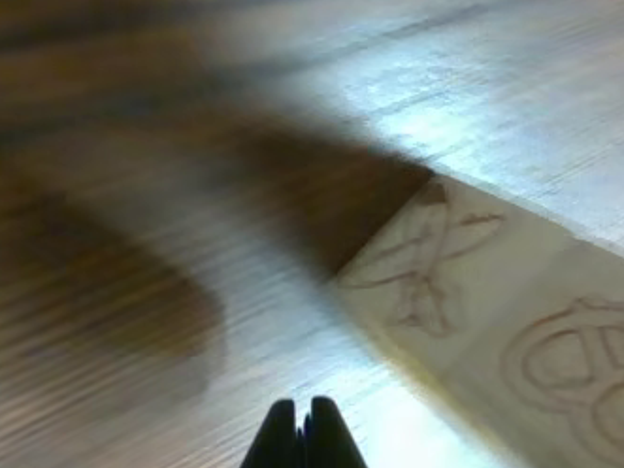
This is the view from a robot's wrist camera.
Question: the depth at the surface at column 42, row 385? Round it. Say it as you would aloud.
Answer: Nine centimetres.

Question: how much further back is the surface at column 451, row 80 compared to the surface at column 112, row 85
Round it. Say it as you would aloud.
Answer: Three centimetres.

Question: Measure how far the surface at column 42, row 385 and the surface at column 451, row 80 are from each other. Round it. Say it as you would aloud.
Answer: Eight centimetres.

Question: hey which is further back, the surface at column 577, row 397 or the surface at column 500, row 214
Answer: The surface at column 500, row 214.

